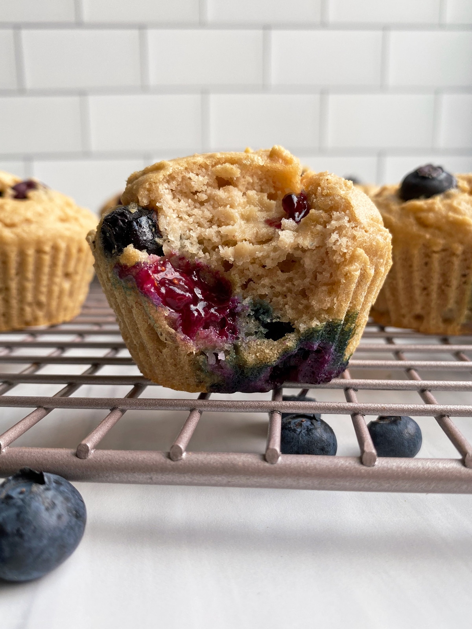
### Estimate how far from the lens the blueberry at <130, 231> is. Answer in cm. A rough figure will do. Spell it out.
Twenty centimetres

